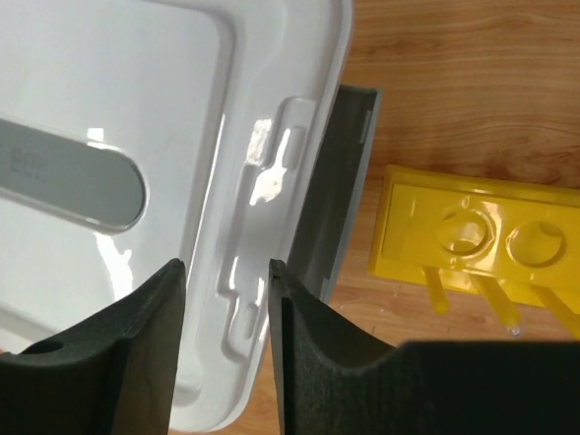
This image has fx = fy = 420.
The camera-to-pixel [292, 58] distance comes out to 14.3 cm.
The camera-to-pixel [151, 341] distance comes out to 9.0 cm.
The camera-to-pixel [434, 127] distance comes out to 28.9 cm.
